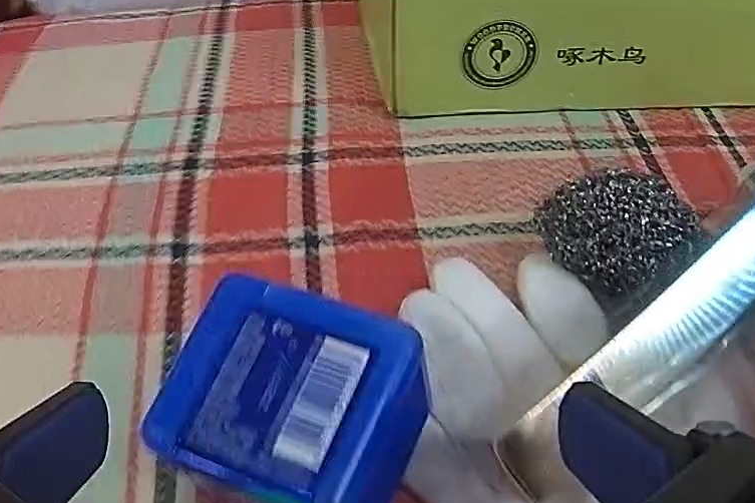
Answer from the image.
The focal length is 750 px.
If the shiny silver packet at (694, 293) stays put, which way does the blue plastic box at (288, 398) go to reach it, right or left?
Right.

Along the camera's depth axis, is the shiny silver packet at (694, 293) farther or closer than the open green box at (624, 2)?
Closer.

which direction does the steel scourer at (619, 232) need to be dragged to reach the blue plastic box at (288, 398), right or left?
Left.

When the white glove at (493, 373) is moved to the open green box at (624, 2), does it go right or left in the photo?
Right.

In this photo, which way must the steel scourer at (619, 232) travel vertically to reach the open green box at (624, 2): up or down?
Up.

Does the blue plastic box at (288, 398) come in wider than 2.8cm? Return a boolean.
True

